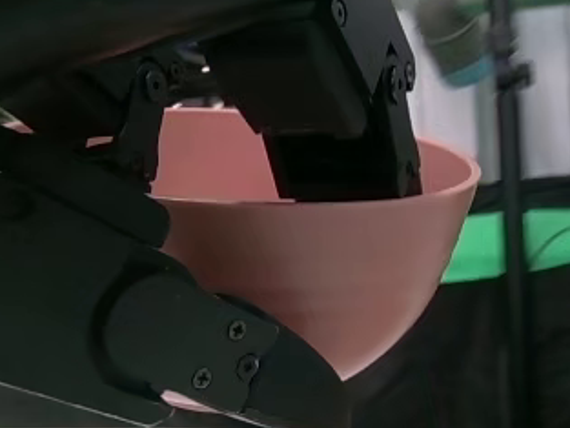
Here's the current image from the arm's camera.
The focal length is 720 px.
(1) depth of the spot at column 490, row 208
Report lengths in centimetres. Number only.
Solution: 97.6
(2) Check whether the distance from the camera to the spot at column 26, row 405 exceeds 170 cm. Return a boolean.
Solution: False
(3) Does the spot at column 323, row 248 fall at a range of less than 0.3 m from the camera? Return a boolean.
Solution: True
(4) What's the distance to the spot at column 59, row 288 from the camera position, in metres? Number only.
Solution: 0.093
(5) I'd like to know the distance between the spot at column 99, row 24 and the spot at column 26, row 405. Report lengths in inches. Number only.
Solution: 28.6
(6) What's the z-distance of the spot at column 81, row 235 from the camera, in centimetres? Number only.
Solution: 9.4
